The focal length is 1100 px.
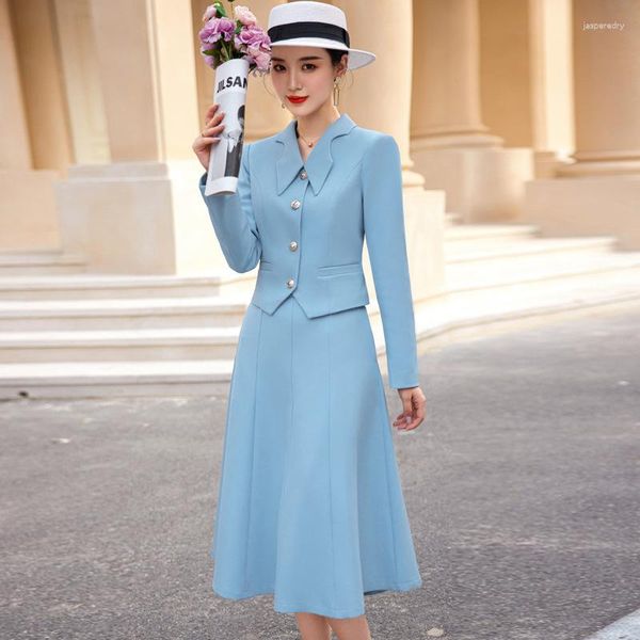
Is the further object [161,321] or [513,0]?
[513,0]

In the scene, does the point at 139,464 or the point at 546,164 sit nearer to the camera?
the point at 139,464

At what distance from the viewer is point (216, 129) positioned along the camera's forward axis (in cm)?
252

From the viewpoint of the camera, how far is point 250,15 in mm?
2555

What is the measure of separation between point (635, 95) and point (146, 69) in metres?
7.69

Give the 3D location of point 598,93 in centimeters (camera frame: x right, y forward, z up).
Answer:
(365, 1438, 296)

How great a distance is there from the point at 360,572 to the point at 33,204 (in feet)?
31.9

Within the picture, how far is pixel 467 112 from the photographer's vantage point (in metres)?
15.2

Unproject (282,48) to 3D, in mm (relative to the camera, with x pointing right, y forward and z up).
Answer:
(-92, 2680, 662)

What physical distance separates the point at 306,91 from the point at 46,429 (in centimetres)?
408

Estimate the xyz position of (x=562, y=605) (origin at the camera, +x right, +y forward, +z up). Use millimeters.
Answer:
(768, 3482, -904)

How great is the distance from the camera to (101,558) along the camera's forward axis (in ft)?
13.4

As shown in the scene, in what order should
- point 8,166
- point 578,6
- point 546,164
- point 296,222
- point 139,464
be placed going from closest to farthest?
point 296,222 < point 139,464 < point 8,166 < point 578,6 < point 546,164

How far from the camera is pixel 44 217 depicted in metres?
11.7

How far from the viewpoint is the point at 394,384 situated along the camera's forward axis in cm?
282

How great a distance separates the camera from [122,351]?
305 inches

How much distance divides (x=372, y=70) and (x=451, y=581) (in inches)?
258

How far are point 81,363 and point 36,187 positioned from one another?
453cm

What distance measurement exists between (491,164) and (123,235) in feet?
24.6

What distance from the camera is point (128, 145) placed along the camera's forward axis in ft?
29.5

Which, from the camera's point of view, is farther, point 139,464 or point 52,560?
point 139,464

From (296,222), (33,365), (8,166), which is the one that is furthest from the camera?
(8,166)

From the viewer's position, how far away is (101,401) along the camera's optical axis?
7.00m
